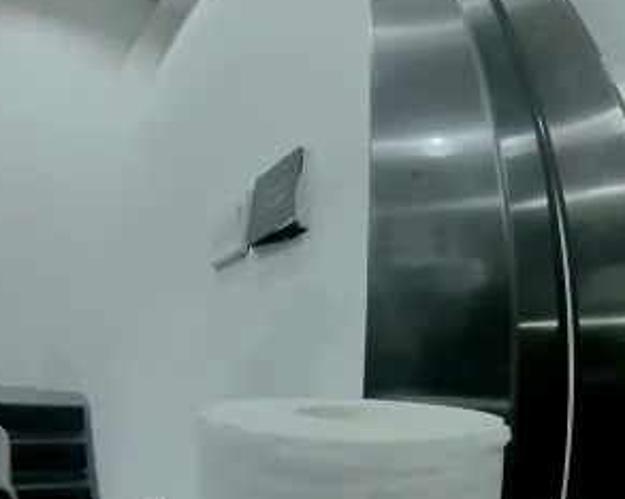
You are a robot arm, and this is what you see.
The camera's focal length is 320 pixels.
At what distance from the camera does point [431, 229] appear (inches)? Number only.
6.0
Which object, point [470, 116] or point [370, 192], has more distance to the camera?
point [370, 192]
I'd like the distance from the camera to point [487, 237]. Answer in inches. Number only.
5.1
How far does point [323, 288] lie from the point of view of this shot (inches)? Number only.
10.7
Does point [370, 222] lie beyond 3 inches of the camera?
yes
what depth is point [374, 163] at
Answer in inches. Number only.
7.8
